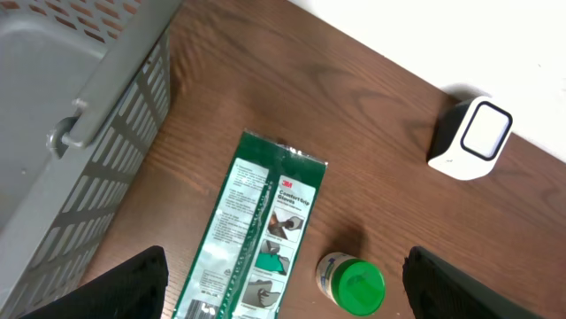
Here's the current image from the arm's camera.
[request] If this photo were rotated 90 degrees counterclockwise, would the green packet seen at (234, 287) be above or below the small green-lidded jar seen at (350, 282)?
[reply] below
[request] If the gripper were lined up over the green packet seen at (234, 287) but meant to reach the small green-lidded jar seen at (350, 282), which way should it shift in the image, right or left?
[reply] right
[request] If you stood where the camera is, facing the same way, which way, right or left, would you turn your head to look straight at the grey basket seen at (120, 76)?
[reply] left
